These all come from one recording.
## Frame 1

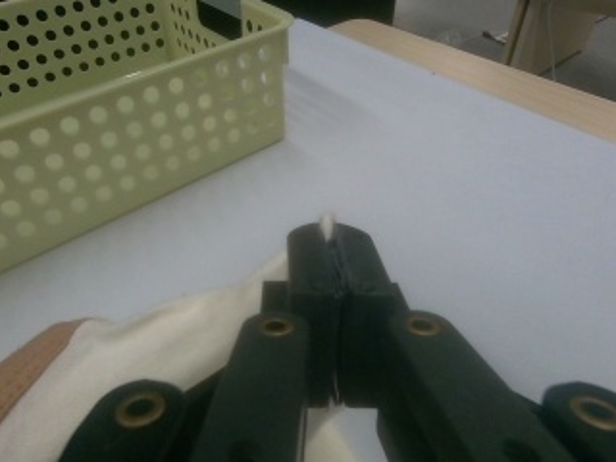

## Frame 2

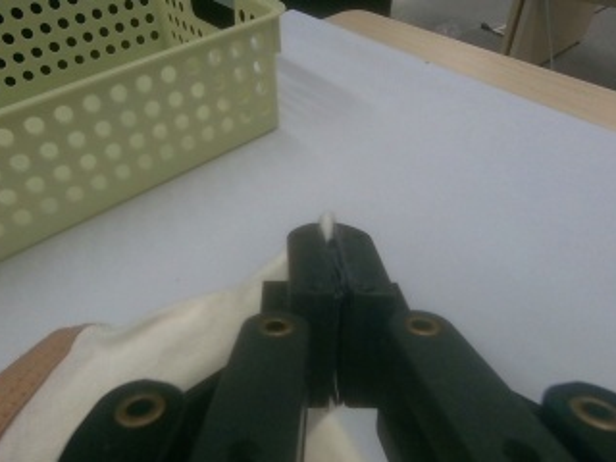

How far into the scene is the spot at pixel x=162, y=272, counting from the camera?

Its depth is about 22.2 cm.

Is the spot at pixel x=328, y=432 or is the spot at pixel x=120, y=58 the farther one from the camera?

The spot at pixel x=120, y=58, by depth.

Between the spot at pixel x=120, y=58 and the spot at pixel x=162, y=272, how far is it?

It's about 27.3 cm.

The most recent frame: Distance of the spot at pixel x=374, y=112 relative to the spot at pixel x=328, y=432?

My estimate is 23.6 cm.

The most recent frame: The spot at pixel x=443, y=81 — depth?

Looks like 35.0 cm.

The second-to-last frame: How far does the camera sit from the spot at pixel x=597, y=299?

I'd estimate 20.4 cm.

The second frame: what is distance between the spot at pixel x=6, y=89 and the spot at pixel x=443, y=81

Close to 37.2 cm.

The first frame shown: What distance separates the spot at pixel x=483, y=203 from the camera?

25.4 cm or so.

